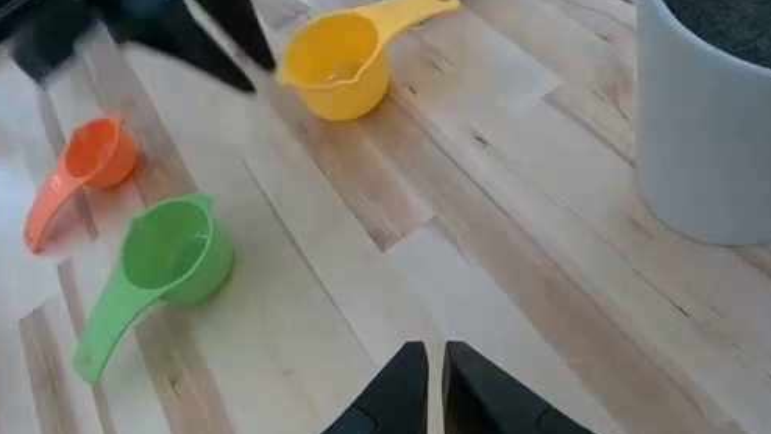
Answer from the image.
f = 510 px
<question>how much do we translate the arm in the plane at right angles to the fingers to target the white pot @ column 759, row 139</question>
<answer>13.0 centimetres right / 3.7 centimetres up</answer>
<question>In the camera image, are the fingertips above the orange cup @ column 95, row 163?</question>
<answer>No</answer>
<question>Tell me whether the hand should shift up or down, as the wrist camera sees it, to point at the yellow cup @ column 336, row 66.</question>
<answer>Up</answer>
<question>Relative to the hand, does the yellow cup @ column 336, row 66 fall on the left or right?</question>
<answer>Left</answer>
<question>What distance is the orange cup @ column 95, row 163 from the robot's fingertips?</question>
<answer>Roughly 42.1 centimetres</answer>
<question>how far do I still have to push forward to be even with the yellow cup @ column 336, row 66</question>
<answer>Roughly 33.6 centimetres</answer>
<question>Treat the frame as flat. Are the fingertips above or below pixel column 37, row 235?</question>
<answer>Below</answer>
